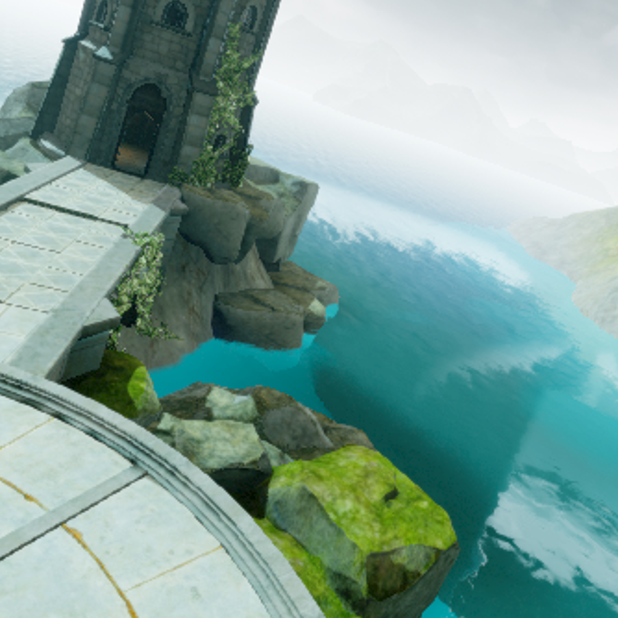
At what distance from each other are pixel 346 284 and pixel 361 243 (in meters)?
12.3

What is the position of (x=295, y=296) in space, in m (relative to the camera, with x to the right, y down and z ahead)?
(-0.53, -0.73, 28.51)

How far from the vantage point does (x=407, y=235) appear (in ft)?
235

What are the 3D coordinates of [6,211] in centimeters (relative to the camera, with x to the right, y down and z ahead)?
(-765, -267, 1650)

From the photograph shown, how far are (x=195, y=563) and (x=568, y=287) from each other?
55948 millimetres

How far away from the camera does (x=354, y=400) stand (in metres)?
36.2

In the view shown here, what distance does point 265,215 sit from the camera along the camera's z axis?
25268 millimetres

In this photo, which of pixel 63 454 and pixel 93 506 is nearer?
pixel 93 506

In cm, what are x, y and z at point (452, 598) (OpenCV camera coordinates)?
(578, 1103, 2499)

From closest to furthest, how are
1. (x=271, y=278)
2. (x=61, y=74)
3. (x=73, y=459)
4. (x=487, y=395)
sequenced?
1. (x=73, y=459)
2. (x=61, y=74)
3. (x=271, y=278)
4. (x=487, y=395)

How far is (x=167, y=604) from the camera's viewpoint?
732cm

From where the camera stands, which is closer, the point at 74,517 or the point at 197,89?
the point at 74,517

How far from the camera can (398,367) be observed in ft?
143

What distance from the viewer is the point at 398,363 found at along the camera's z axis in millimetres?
43676

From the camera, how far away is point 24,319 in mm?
11981

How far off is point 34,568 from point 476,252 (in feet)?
216

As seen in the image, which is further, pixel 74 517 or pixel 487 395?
pixel 487 395

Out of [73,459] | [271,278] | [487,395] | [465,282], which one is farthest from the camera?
[465,282]

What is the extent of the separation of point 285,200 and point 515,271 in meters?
38.5

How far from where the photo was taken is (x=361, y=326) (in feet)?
146

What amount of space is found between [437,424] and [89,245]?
1082 inches

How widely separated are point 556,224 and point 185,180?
60.9m

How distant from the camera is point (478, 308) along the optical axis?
174 ft
